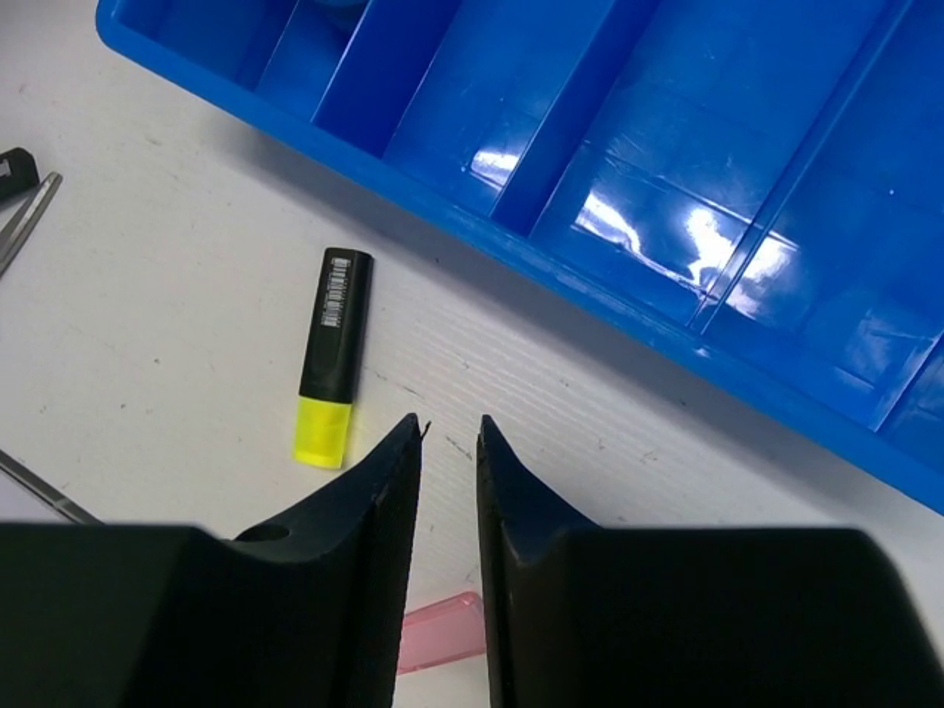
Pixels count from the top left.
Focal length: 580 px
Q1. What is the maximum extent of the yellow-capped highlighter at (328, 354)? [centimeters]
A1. Maybe 10.5 cm.

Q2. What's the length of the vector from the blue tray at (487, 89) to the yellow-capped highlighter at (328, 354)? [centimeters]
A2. It comes to 14.2 cm.

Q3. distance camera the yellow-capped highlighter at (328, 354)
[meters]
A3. About 0.271 m.

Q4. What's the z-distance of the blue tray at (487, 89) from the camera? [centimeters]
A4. It's about 26.0 cm away.

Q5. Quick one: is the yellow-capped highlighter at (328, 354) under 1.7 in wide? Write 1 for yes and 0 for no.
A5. 1

